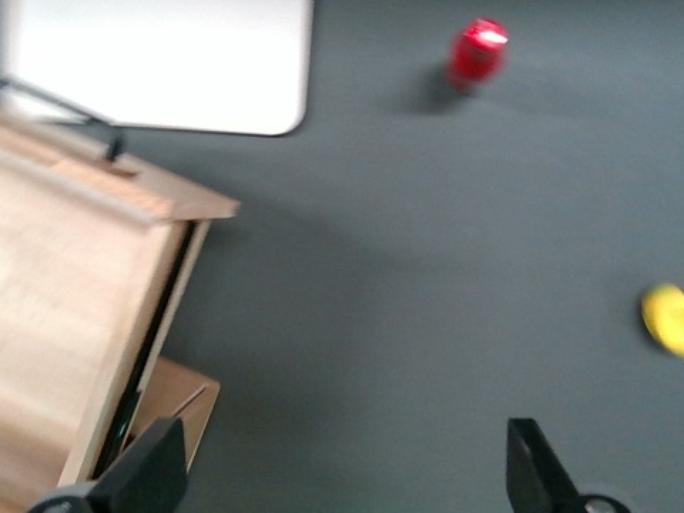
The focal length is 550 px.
> Find the depth of the pale rectangular plastic tray at x=154, y=12. I need it in centimeters. Number only.
67.6
> what depth is the point at x=351, y=265 at
I need it in centimeters. Number only.
69.0
> Need depth of the point at x=445, y=121 from the camera. I need it in centimeters. Number only.
65.3
> I'd like the distance from the camera to the point at x=26, y=436. I need it in centimeters. Number only.
53.1
> What's the straight distance from the pale rectangular plastic tray at x=154, y=12 over to the point at x=445, y=121 (centimeters)? Number only.
38.1
> How much distance separates the camera from the point at x=469, y=502 (centimeters)? Number only.
71.4
> Can you tell how far the point at x=630, y=50 is from the camera (centimeters)? Number only.
61.6
